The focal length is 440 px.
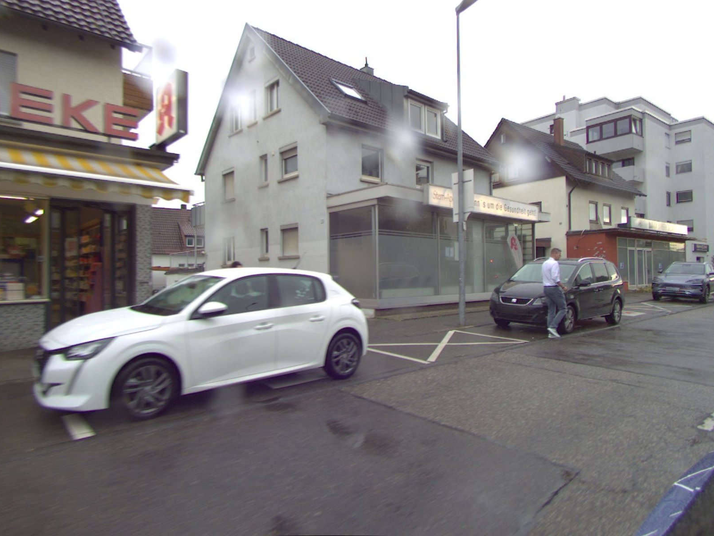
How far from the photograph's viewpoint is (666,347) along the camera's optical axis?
8.60m

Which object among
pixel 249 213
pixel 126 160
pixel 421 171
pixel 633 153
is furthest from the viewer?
pixel 633 153

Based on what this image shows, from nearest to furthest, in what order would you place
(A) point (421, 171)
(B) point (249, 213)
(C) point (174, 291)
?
(C) point (174, 291), (B) point (249, 213), (A) point (421, 171)

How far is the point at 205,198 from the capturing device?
2031cm

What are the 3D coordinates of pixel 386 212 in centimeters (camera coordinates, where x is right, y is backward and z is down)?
(98, -1516, -181)

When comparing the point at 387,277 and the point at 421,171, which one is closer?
the point at 387,277

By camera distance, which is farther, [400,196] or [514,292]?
[400,196]

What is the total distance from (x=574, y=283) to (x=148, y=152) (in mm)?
9519

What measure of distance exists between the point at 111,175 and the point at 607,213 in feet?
97.6

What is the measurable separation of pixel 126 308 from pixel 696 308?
1836 centimetres

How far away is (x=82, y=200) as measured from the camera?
302 inches

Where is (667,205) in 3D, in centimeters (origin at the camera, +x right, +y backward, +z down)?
(2888, -4300, -565)

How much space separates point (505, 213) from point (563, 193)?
12357mm

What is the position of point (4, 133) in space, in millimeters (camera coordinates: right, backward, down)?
(-5168, -6182, -1887)

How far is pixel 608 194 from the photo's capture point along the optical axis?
28946 mm

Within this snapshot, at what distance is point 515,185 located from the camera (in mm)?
28373

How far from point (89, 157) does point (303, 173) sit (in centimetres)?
827

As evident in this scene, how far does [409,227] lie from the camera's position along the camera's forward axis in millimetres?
16652

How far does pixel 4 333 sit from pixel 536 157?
1072 inches

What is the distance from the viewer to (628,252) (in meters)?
25.5

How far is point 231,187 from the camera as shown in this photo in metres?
18.8

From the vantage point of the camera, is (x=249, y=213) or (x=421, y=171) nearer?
(x=249, y=213)

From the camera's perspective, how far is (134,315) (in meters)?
4.41
